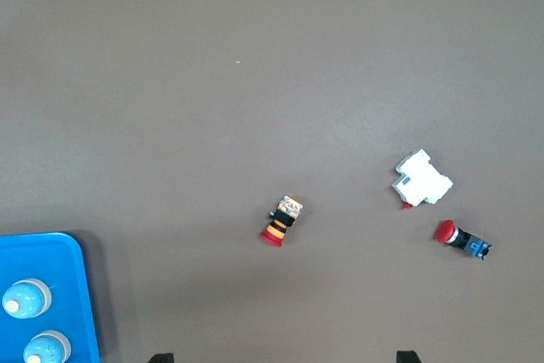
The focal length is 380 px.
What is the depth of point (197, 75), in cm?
57.7
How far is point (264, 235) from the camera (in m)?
0.58
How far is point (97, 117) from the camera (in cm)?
58.4
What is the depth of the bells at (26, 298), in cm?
60.4
